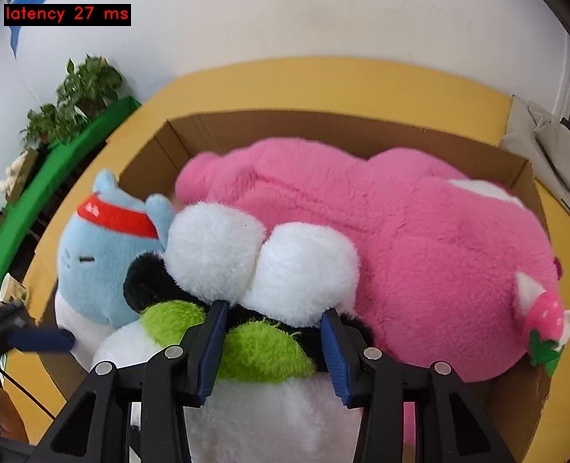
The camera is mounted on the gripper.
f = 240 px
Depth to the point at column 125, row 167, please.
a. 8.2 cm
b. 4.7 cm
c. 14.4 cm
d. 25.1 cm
d.
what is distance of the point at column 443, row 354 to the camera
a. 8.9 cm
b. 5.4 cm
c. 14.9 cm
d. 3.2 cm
a.
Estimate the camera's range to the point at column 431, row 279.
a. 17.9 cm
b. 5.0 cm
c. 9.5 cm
c.
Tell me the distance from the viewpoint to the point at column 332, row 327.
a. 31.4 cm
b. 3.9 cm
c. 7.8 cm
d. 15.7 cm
c.
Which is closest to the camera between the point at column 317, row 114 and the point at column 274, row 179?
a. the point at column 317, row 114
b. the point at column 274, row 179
b.
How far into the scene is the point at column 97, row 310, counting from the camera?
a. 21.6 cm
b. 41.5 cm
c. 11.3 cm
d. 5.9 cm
c.
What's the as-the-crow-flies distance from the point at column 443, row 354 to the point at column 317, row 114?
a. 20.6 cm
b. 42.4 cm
a.
